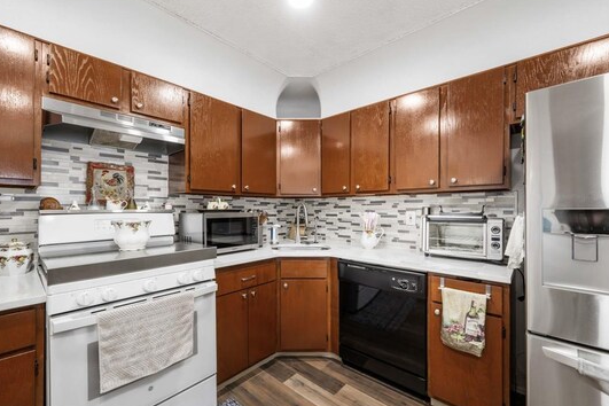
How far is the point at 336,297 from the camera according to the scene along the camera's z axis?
234 centimetres

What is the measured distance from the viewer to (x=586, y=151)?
4.07 ft

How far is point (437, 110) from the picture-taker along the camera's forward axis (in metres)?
2.23

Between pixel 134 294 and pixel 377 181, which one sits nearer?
pixel 134 294

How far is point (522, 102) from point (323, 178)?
157 centimetres

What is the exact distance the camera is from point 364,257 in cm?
221

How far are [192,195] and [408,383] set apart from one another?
2217 millimetres

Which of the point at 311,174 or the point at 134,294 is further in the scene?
the point at 311,174

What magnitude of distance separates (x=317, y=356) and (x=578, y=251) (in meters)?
1.95

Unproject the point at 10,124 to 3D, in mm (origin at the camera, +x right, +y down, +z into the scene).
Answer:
(-1500, -398, 1355)

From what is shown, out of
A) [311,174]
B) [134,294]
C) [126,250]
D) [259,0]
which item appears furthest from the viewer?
[311,174]

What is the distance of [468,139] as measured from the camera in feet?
6.81

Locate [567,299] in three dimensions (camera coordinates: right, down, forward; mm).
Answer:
(1096, 414, 1245)

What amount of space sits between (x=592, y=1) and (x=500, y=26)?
0.42 meters

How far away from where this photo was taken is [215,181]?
2.29m

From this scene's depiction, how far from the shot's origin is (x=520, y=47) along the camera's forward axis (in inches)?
77.7

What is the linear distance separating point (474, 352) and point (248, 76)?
110 inches

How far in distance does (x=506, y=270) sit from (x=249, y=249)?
1.87m

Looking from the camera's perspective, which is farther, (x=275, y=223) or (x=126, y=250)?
(x=275, y=223)

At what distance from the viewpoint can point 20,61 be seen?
1397mm

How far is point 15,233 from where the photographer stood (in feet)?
5.02

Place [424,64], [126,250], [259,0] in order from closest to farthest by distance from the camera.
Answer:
[126,250] < [259,0] < [424,64]

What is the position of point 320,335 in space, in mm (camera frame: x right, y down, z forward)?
(128, 1150, 2382)
